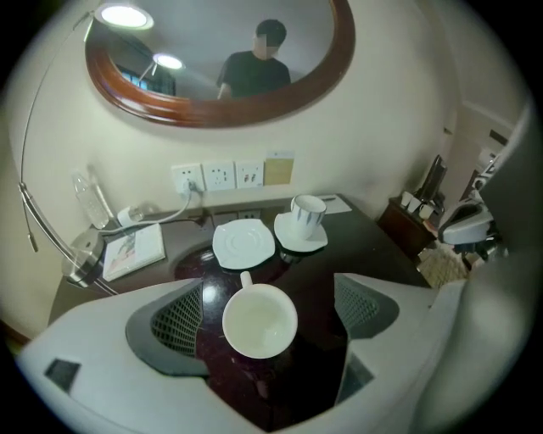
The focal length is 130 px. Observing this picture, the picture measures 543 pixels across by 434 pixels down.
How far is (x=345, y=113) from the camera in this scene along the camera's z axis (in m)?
0.347

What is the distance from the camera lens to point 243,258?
0.262 meters

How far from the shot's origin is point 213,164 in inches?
13.43

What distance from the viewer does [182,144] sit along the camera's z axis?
284mm

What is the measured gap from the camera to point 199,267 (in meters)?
0.243

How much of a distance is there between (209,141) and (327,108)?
1.265ft

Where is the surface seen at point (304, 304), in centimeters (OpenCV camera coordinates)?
(6.5, 16.8, 20.4)

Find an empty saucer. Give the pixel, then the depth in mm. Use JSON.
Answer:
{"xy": [243, 242], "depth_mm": 297}

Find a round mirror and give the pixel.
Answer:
[195, 51]

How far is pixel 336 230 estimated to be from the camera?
37.1 cm

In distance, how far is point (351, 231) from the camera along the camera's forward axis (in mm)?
370

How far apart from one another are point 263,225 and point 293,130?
1.003ft

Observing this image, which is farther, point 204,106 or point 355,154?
point 355,154

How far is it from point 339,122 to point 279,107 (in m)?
0.246

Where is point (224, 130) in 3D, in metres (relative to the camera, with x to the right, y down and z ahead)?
(-0.122, -0.231, 0.300)

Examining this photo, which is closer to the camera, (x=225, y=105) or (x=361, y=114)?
(x=225, y=105)

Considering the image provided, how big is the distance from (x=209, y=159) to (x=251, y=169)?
0.424 ft

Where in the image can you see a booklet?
(131, 250)

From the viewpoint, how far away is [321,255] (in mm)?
295

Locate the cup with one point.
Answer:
(260, 319)

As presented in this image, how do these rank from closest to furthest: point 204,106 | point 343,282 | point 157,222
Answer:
point 343,282 < point 204,106 < point 157,222
